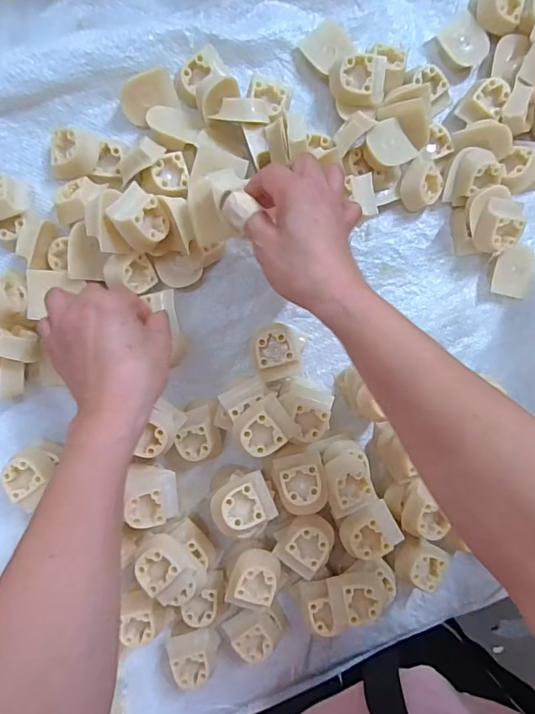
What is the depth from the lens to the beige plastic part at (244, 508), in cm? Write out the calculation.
Opposite edges: (231, 476), (256, 536)
Real span across the line of sight ≈ 5.0 cm
Apparent span = √((256 - 231)² + (536 - 476)²) = 65 px
Focal length ≈ 470 px
Distance from the camera = focal length · real span / apparent span = 470 · 5.0 / 65 = 36.2 cm
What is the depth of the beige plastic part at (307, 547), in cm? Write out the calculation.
Opposite edges: (323, 518), (286, 567)
Real span across the line of sight ≈ 5.0 cm
Apparent span = √((323 - 286)² + (567 - 518)²) = 61 px
Distance from the camera = focal length · real span / apparent span = 470 · 5.0 / 61 = 38.5 cm
